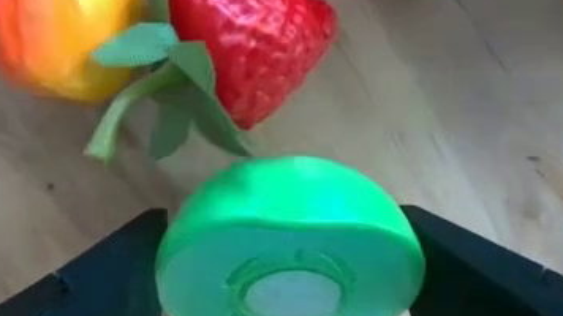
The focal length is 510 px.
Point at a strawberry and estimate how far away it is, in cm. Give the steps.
Position in the image: (233, 40)
Edge pixels: (136, 25), (261, 119)
Span in the image = √((261 - 136)² + (119 - 25)²) = 156 px
Actual span ≈ 2.6 cm
Depth = focal length · actual span / span in the image = 510 · 2.6 / 156 = 8.5 cm
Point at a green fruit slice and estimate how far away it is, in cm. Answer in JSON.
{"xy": [291, 256], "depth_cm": 8.5}
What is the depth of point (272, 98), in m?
0.088
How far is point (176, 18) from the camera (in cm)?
8.4
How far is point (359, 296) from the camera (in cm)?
9.2
